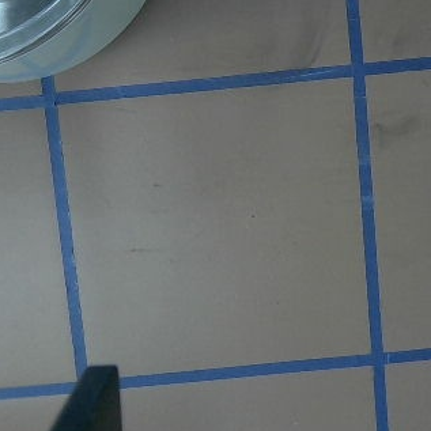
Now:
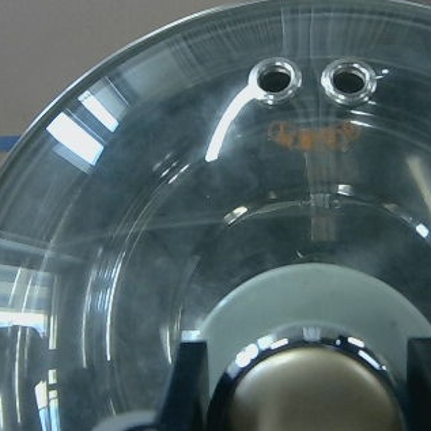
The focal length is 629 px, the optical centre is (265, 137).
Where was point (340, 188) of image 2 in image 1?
out of view
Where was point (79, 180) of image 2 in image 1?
out of view
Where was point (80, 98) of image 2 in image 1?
out of view
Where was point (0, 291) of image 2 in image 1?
out of view
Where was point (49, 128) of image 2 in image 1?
out of view
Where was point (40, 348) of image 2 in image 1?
out of view
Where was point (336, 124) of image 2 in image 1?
out of view
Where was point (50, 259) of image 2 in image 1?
out of view
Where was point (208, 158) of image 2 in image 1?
out of view
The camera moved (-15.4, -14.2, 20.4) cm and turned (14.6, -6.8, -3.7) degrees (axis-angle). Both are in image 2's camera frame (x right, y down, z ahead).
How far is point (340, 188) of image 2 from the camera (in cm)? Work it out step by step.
Same point in image 1: out of view, so can't triangulate
Depth by eye ≈ 22.0 cm
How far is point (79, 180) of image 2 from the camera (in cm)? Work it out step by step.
Same point in image 1: out of view, so can't triangulate
Depth by eye ≈ 20.9 cm
